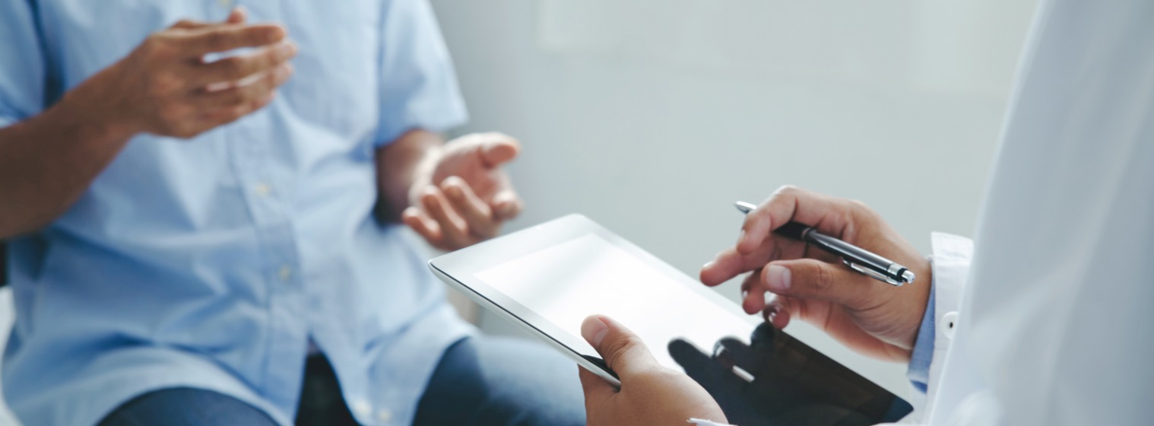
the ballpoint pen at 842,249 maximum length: 0.130m
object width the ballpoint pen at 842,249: 0.010m
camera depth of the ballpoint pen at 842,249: 0.630m
